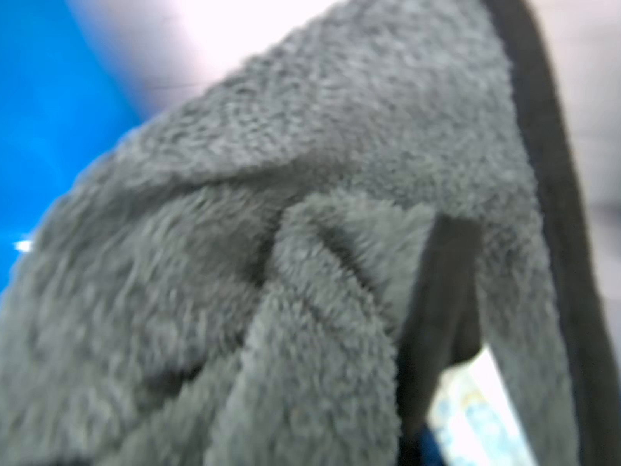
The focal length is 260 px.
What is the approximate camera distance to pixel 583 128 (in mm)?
63

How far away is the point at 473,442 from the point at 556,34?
0.092 m

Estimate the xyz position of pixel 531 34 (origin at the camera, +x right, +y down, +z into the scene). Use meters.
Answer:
(0.054, -0.045, 0.062)

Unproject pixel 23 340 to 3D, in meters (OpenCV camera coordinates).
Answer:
(-0.071, 0.025, 0.066)

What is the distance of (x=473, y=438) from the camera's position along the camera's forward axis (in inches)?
2.54

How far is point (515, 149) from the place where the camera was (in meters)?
0.069

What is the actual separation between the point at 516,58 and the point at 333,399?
0.093 meters

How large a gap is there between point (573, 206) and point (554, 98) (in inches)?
1.08

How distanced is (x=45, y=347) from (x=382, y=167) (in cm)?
9.7

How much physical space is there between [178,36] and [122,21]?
0.067 feet

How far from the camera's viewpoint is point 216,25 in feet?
0.250

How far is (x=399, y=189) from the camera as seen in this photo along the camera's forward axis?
2.84 inches

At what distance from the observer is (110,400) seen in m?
0.067

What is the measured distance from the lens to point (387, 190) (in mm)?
72

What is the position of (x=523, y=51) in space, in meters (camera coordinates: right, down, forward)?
(0.053, -0.042, 0.064)

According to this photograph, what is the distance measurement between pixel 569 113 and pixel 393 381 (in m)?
0.077

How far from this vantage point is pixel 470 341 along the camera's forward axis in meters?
0.068

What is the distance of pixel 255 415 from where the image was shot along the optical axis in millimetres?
65
